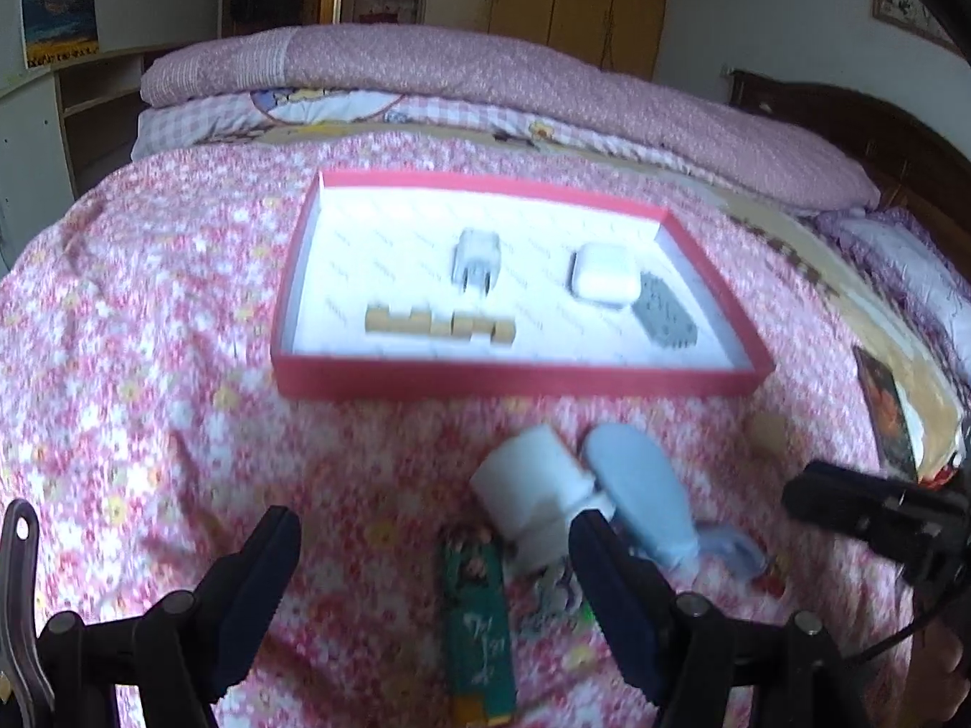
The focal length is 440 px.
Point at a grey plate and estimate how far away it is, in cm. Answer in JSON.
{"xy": [663, 318], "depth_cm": 25.1}
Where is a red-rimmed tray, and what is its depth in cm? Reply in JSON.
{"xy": [522, 382], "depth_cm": 19.4}
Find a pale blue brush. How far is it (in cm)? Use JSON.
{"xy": [648, 493], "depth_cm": 16.1}
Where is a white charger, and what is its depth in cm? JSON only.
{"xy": [475, 260], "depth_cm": 23.3}
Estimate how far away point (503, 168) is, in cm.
45.7
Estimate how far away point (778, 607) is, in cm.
15.2
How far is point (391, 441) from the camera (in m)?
0.188
